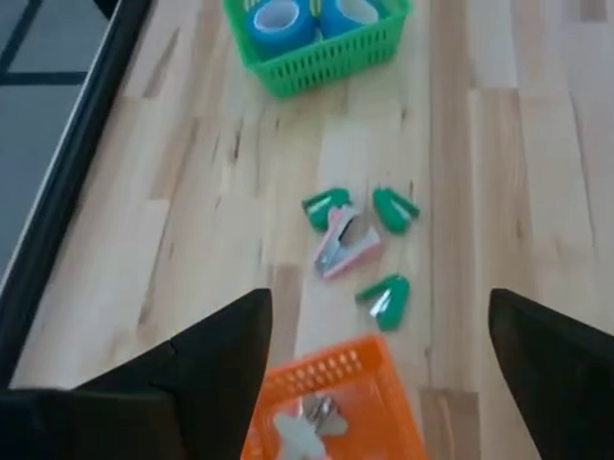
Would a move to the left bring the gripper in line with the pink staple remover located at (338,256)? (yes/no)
yes
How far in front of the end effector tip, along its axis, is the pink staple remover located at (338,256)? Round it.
20 cm
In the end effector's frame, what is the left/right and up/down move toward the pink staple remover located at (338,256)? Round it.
2 cm left, 7 cm down
